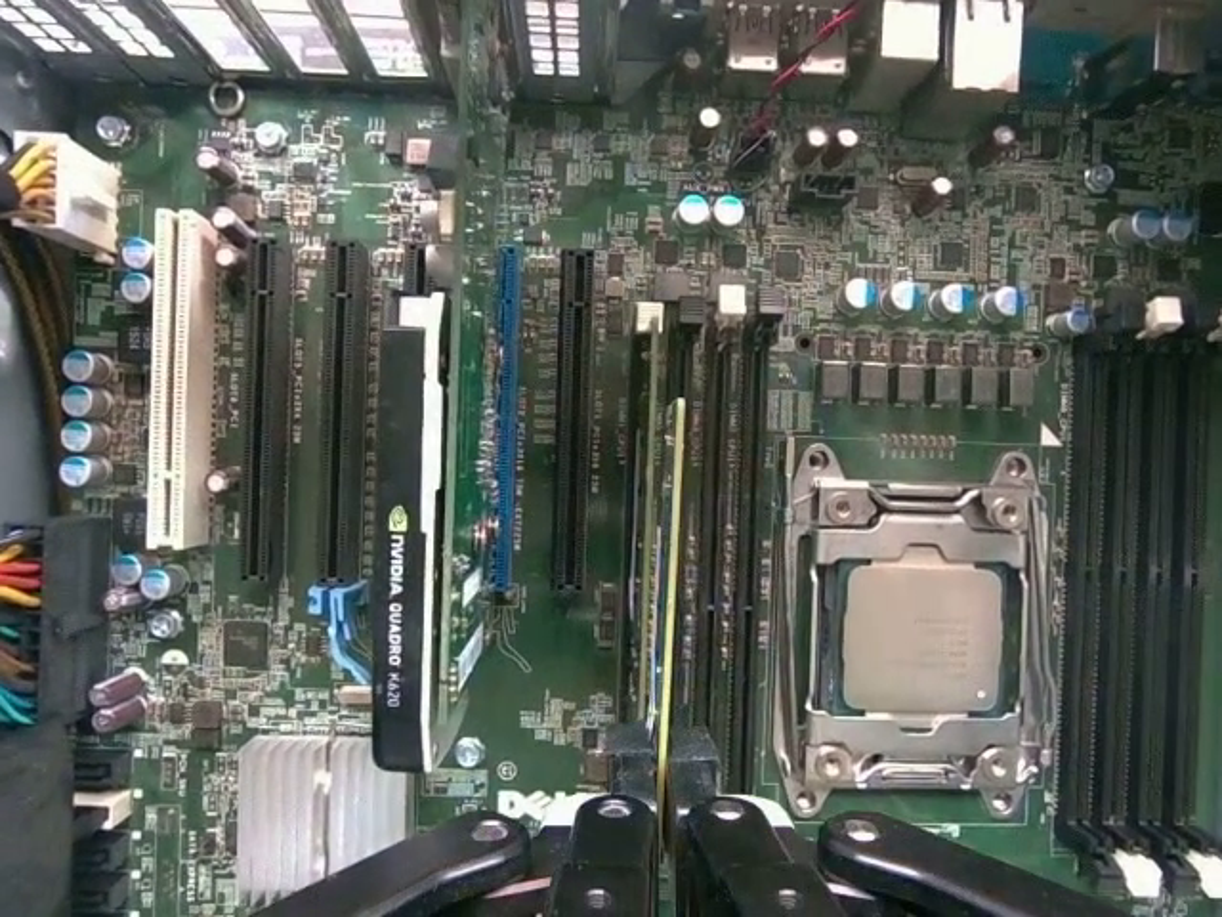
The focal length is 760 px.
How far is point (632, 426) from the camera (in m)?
0.201
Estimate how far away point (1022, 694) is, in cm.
20.7
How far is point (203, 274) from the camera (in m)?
0.194
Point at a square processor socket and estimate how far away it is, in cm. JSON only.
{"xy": [923, 616], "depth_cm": 20.3}
